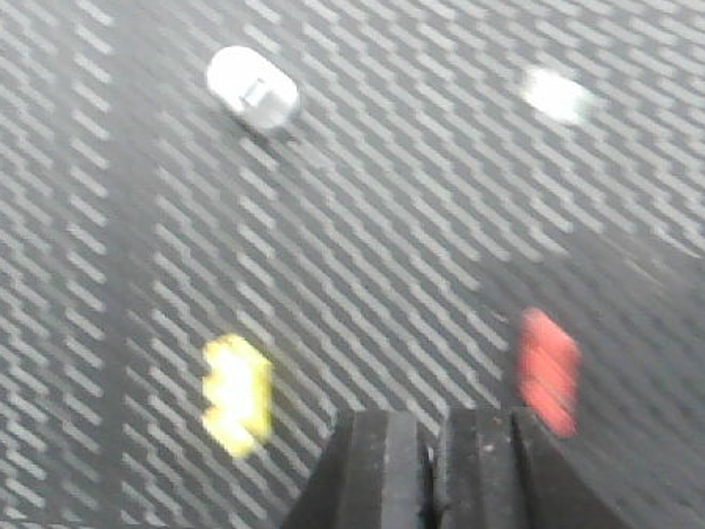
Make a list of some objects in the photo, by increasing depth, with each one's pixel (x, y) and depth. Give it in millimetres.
1. red block: [548, 361], 399 mm
2. yellow block: [237, 383], 405 mm
3. white cylinder: [256, 91], 413 mm

